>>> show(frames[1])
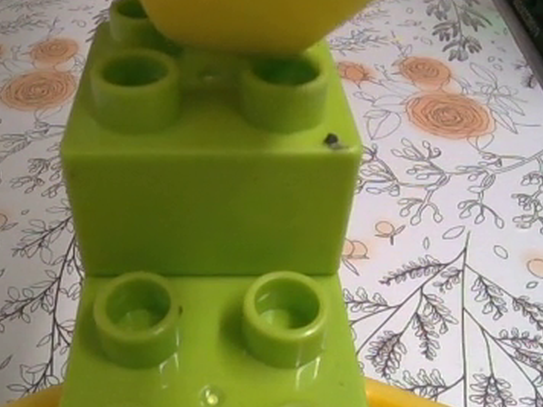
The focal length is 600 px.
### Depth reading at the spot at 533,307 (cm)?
Around 21 cm.

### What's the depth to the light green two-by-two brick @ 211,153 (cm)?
The light green two-by-two brick @ 211,153 sits about 6 cm away.

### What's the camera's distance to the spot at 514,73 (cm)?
I'd say 33 cm.

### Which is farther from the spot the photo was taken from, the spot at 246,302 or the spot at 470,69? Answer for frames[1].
The spot at 470,69, by depth.

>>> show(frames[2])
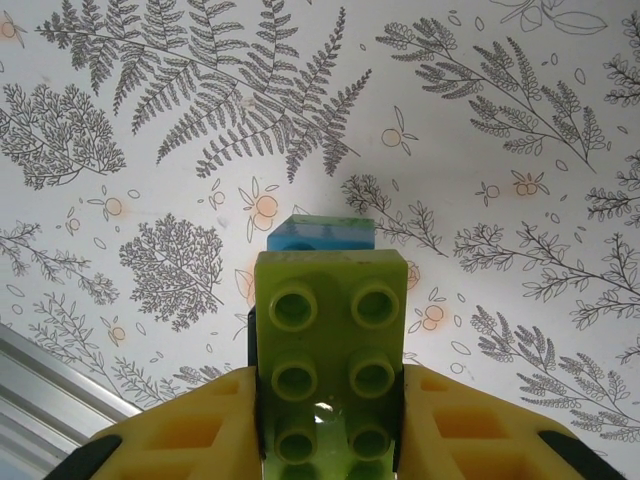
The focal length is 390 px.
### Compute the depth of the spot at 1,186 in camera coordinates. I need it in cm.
The camera is 21 cm from the spot at 1,186.

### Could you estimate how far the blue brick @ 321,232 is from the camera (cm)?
The camera is 14 cm from the blue brick @ 321,232.

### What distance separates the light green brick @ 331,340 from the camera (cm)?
9 cm.

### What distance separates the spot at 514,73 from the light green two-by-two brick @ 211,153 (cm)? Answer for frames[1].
They're about 30 cm apart.

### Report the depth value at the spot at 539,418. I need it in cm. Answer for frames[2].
Depth: 7 cm.

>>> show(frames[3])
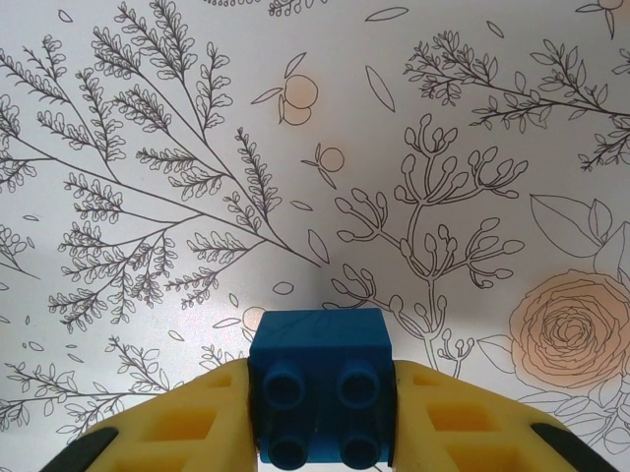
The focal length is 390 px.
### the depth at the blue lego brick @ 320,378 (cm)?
Somewhere near 8 cm.

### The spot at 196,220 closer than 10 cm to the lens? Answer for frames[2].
no

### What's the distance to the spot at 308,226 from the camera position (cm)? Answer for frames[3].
It's about 11 cm away.

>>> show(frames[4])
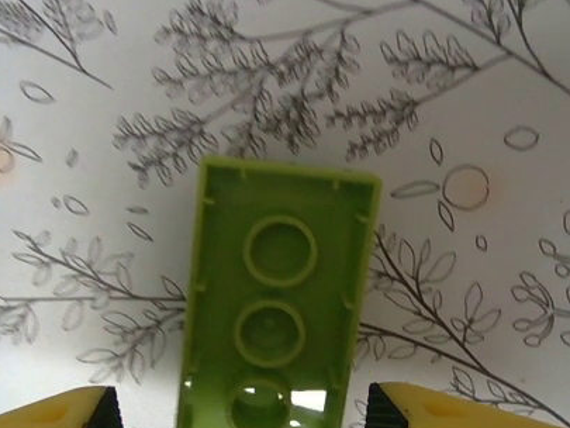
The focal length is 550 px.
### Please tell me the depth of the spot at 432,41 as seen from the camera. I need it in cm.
About 11 cm.

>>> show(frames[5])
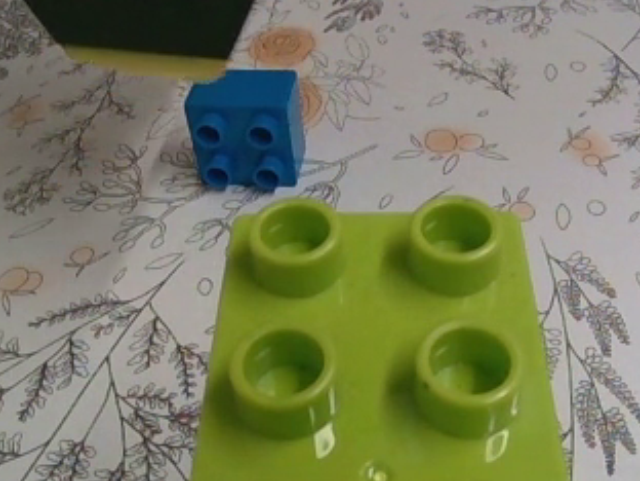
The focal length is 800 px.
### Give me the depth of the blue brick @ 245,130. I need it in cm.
Roughly 24 cm.

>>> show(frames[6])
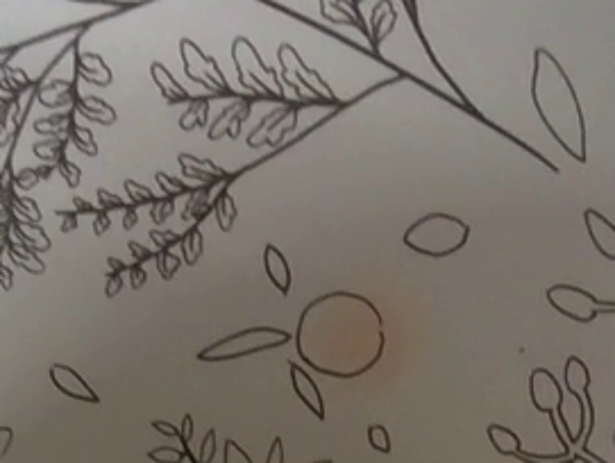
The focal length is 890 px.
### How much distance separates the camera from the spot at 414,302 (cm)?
Somewhere near 9 cm.

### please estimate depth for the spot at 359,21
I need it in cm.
9 cm or so.

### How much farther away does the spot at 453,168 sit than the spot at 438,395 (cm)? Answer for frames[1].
Roughly 8 cm farther from the camera.

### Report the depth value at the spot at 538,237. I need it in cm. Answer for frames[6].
It's about 9 cm away.

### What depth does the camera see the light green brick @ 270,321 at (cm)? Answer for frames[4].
The camera is 9 cm from the light green brick @ 270,321.

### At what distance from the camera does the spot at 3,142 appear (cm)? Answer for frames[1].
The depth is 26 cm.

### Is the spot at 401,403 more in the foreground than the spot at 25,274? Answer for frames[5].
yes

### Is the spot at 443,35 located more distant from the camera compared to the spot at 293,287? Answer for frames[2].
yes

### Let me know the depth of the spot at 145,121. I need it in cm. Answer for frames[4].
Its depth is about 11 cm.

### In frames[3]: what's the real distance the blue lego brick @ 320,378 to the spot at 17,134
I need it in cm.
Roughly 11 cm in a straight line.

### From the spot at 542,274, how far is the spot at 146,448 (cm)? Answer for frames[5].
Best guess: 12 cm.

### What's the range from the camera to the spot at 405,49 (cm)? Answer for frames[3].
About 10 cm.

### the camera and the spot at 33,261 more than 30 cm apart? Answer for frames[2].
no

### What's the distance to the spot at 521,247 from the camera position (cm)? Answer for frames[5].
I'd estimate 8 cm.

